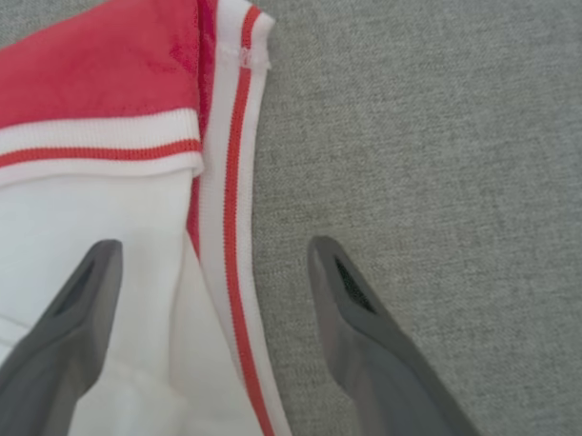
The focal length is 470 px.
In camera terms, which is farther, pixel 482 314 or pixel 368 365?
pixel 482 314

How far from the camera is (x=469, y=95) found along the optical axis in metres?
0.144

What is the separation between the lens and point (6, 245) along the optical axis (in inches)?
4.60

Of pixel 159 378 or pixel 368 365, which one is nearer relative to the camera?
pixel 368 365

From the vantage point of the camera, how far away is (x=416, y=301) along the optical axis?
5.12 inches

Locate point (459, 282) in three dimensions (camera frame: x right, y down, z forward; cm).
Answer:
(4.5, 1.7, 13.1)

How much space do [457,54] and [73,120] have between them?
0.113m

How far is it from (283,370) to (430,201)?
62 millimetres

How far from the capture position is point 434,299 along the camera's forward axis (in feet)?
0.427

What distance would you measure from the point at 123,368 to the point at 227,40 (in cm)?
9.6

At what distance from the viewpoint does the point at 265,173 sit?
0.137 meters

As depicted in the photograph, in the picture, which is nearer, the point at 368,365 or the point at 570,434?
the point at 368,365

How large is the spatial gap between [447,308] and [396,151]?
0.150 feet

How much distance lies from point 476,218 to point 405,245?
21mm

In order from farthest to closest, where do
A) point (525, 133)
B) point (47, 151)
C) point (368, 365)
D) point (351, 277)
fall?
point (525, 133) > point (47, 151) > point (351, 277) > point (368, 365)

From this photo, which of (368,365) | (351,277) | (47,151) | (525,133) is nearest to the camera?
(368,365)

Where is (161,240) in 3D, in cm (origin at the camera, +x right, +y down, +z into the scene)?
(-3.5, 0.6, 12.3)

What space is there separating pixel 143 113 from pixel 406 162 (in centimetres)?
7.5

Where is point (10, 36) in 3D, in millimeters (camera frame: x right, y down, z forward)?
(-95, -62, 149)

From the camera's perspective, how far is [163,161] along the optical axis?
12.5cm

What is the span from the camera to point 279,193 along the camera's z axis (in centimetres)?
13.6

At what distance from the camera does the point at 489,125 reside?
142mm

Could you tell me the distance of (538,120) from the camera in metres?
0.142
